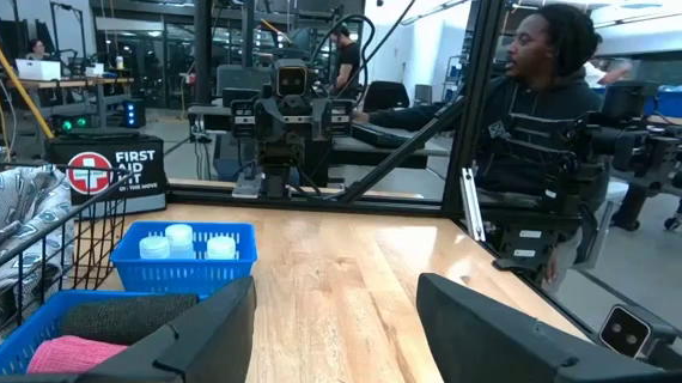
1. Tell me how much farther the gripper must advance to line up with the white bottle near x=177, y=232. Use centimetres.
31.8
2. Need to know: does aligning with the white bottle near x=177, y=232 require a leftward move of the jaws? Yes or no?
yes
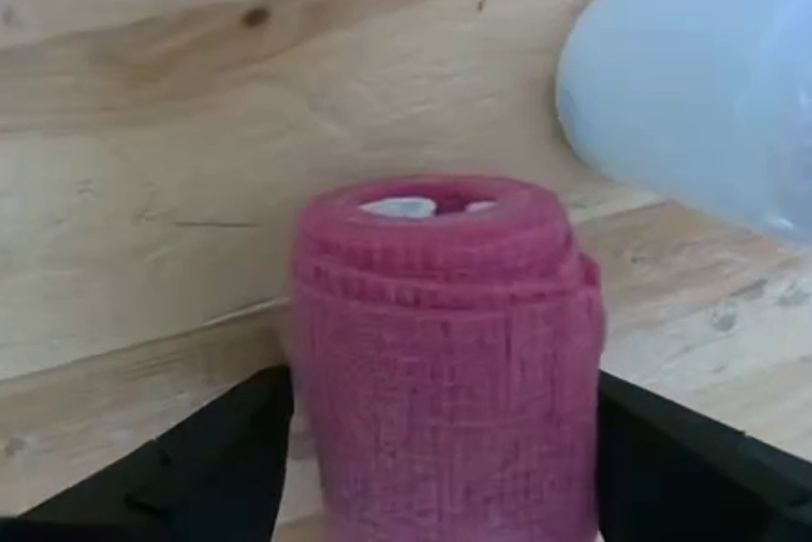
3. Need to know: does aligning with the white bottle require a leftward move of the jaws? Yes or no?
no
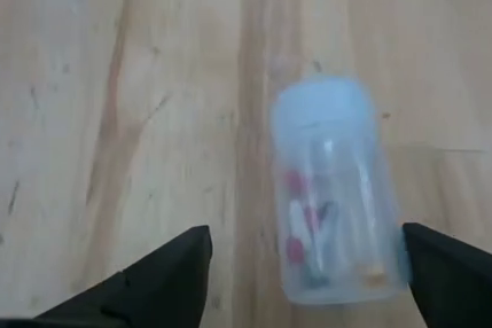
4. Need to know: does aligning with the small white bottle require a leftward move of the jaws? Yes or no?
no
